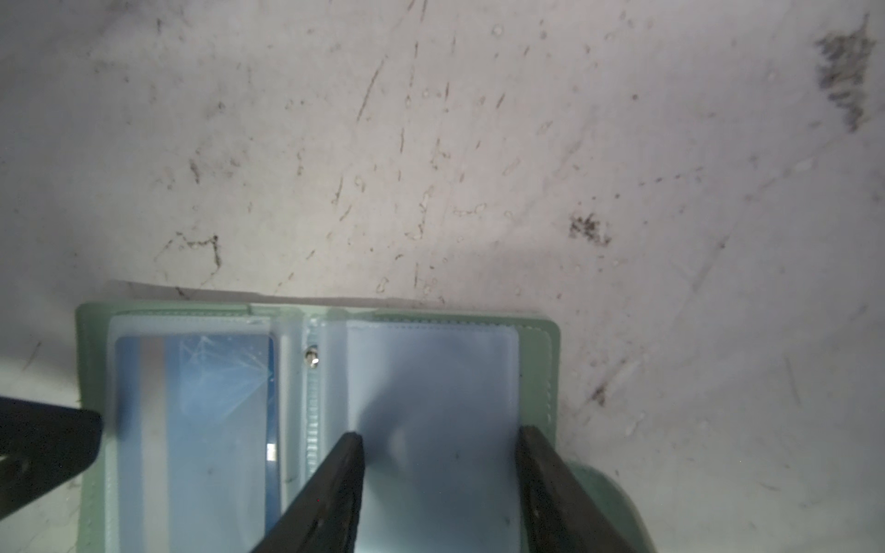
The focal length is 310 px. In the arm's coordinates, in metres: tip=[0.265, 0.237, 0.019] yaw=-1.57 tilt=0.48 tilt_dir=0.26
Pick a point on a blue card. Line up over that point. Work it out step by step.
Blue card: pixel (210, 397)
Where the gripper would land: (441, 438)
Offset right in the picture ≈ -0.081 m
Offset up in the picture ≈ 0.009 m
Picture right, in the arm's axes = (cos(yaw), sin(yaw)) = (cos(-1.57), sin(-1.57)) = (0.001, -1.000)
Picture up, in the arm's axes = (-sin(yaw), cos(yaw)) = (1.000, 0.001)
Move = offset right × picture right + offset up × picture up = -0.081 × (0.001, -1.000) + 0.009 × (1.000, 0.001) = (0.009, 0.081) m
New position = tip + move = (0.265, 0.237) + (0.009, 0.081) = (0.274, 0.318) m
Distance to move = √(0.009² + 0.081²) = 0.081 m
Lined up before moving (within 0.02 m)? 0.081 ≥ 0.02, so no
